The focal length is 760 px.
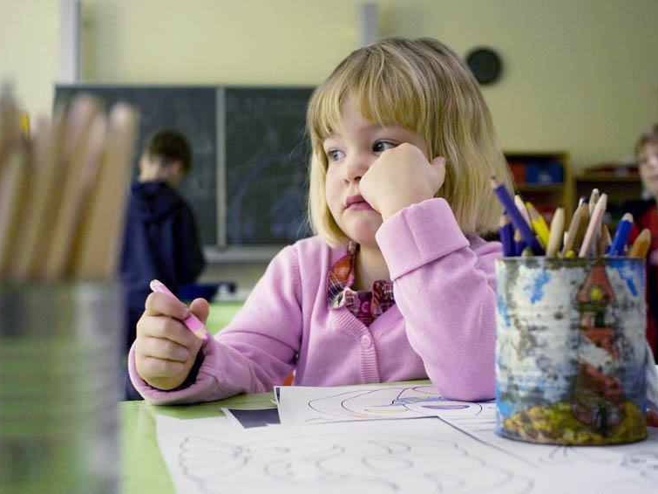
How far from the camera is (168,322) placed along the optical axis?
0.71 meters

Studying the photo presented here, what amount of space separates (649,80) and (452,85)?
4192 millimetres

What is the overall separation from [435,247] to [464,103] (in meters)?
0.41

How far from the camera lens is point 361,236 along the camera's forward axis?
0.99 metres

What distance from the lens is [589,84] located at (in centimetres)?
472

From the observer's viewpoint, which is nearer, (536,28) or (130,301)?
(130,301)

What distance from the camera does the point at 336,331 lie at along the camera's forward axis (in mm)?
1015

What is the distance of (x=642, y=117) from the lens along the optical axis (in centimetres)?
472

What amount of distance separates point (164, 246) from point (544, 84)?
2.85m

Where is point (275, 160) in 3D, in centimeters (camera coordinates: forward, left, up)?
(435, 31, 50)

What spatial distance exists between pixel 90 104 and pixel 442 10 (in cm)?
461

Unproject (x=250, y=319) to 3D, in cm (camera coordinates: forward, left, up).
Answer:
(104, 11, -10)

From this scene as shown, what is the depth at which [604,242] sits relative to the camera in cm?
52

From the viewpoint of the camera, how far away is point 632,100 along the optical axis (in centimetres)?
473

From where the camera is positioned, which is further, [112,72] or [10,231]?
[112,72]

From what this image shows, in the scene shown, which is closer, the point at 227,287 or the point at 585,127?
the point at 227,287

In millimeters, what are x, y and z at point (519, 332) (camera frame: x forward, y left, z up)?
(504, -127, -57)

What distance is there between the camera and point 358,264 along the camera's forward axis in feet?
3.60

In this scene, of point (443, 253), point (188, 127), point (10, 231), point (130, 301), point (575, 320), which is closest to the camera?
point (10, 231)

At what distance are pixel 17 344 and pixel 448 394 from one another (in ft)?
1.71

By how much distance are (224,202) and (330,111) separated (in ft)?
11.0

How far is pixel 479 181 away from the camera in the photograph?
107cm

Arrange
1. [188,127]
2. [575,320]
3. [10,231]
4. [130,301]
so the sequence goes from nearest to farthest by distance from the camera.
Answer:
[10,231] → [575,320] → [130,301] → [188,127]
